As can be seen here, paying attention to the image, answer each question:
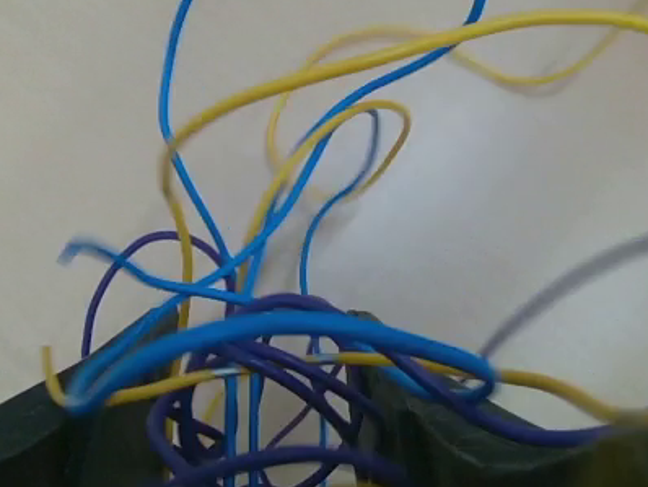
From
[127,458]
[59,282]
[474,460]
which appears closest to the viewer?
[474,460]

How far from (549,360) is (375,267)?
0.206 ft

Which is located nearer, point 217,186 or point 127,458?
point 127,458

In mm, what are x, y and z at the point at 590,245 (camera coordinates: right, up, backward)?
(87, -1, -214)

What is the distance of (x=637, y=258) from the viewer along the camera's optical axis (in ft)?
0.704

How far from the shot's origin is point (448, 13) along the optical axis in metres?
0.223

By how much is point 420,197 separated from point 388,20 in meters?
0.063

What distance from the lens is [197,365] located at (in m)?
0.145

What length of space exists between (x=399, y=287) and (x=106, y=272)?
0.093m

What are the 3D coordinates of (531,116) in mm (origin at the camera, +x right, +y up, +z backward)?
(70, 43, -219)

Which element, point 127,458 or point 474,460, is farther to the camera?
point 127,458

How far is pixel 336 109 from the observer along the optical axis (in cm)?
21.3

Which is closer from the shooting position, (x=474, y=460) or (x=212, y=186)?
(x=474, y=460)

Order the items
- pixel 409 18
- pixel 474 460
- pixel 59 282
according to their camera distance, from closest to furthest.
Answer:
pixel 474 460, pixel 59 282, pixel 409 18

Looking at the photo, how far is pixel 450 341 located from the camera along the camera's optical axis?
20.4cm

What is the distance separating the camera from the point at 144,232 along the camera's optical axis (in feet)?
0.660

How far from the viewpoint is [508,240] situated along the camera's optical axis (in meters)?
0.212

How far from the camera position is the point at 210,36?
21.4 centimetres

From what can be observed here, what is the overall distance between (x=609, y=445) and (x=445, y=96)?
0.192 metres

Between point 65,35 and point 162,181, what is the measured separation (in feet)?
0.200

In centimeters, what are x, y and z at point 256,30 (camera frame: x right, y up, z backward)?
(-2.3, 7.2, -21.6)

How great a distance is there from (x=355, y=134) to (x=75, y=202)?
0.094m

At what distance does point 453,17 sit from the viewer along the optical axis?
0.223 m
